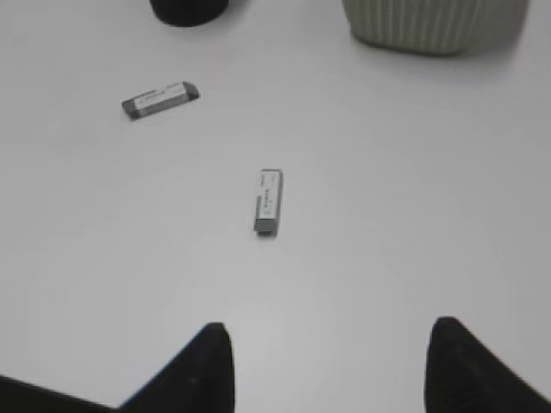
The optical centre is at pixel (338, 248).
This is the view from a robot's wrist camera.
**Question:** Suppose the camera sits at the origin with axes x right, y down, z forward. Where, in inches, is the eraser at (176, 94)?
**Answer:** (-5.4, -5.2, 18.6)

